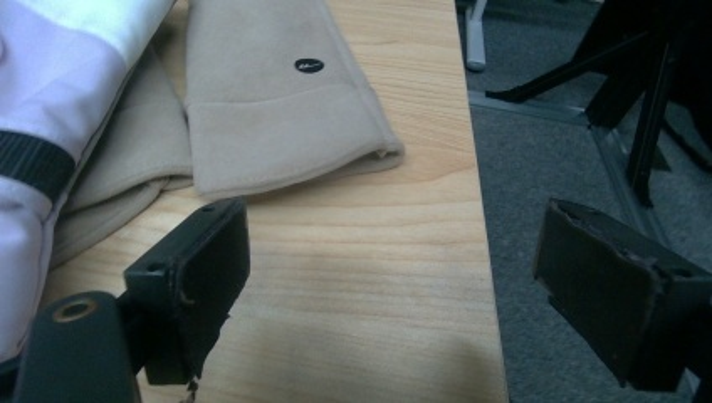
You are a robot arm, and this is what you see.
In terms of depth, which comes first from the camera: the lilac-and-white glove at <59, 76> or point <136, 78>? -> the lilac-and-white glove at <59, 76>
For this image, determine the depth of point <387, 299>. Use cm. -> 12.1 cm
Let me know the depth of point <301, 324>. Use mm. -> 113 mm
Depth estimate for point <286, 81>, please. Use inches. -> 6.7 in
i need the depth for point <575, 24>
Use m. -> 1.567 m
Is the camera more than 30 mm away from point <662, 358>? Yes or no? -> yes
